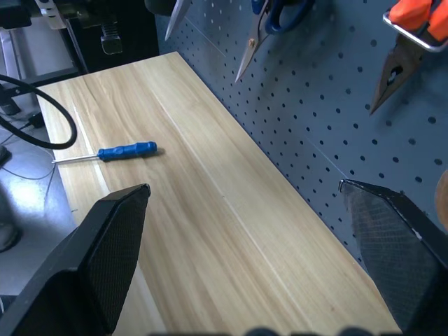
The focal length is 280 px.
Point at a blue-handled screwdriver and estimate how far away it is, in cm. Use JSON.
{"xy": [141, 148], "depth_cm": 42.2}
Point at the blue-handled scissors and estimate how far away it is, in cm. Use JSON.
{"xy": [267, 10], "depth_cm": 26.8}
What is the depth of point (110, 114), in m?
0.491
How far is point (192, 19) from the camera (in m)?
0.506
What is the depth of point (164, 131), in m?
0.468
